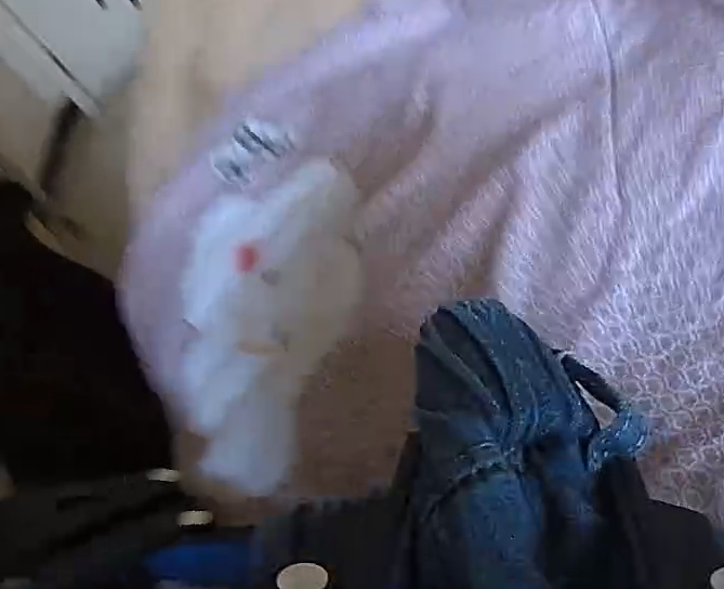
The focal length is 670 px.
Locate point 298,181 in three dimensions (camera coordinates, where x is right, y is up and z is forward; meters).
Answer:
(-0.027, 0.046, 0.270)

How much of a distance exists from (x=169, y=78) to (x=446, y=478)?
44.8 cm

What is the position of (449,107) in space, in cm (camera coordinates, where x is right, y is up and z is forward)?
(3.1, 6.9, 23.8)

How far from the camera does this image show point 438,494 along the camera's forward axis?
0.347 feet

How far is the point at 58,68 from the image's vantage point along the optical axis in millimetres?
2549

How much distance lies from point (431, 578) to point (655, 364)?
0.080 meters

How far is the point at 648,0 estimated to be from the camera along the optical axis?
0.690 feet

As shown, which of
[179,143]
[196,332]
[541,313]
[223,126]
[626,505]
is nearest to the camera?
[626,505]

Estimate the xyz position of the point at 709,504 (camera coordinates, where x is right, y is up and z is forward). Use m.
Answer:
(0.070, -0.044, 0.119)

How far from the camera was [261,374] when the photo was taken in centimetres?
22.8

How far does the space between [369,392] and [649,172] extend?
0.335 feet

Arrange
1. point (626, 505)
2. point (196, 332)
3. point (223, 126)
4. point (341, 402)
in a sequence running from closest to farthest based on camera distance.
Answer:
point (626, 505) → point (341, 402) → point (196, 332) → point (223, 126)

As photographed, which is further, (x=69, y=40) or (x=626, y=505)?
(x=69, y=40)

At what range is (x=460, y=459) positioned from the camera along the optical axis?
0.108 metres

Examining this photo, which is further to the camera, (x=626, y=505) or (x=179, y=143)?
(x=179, y=143)

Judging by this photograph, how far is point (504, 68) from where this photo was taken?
0.773 ft

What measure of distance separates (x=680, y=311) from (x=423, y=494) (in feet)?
0.275

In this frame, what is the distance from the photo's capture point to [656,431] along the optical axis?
13.5 cm

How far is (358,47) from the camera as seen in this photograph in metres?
0.307

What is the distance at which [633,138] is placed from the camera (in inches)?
7.29

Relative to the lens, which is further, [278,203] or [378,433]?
[278,203]

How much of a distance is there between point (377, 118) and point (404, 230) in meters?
0.070
